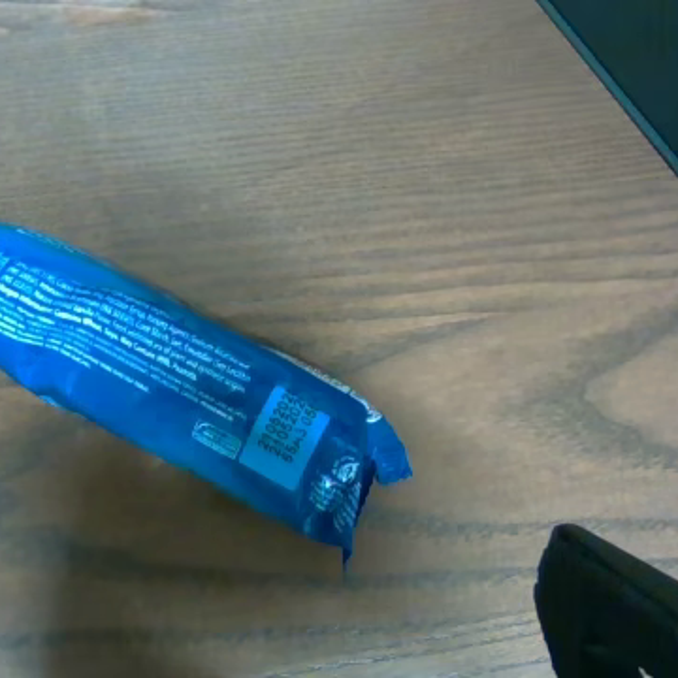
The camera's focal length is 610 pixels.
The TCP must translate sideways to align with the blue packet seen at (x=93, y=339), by four centimetres to the left.
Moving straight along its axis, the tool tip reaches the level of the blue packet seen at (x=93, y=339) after nine centimetres.
